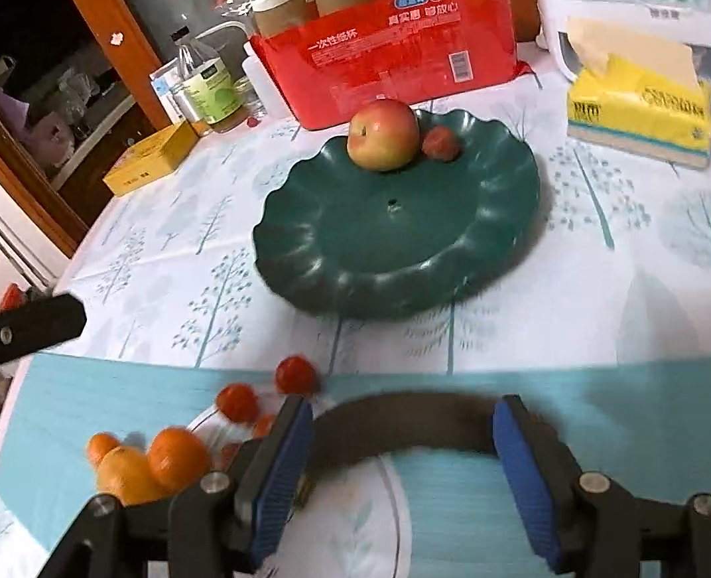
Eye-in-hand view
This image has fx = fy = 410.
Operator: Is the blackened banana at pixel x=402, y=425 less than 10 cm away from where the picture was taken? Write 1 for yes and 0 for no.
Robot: 0
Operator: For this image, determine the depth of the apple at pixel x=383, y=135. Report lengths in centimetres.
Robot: About 33.3 cm from the camera.
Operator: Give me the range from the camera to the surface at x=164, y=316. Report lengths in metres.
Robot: It's about 0.380 m away.
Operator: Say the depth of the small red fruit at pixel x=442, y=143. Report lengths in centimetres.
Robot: Looks like 33.3 cm.
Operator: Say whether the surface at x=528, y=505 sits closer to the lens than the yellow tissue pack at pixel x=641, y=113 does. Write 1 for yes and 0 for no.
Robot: 1
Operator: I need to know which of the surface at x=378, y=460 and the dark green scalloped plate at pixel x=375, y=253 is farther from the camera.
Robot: The dark green scalloped plate at pixel x=375, y=253 is further away.
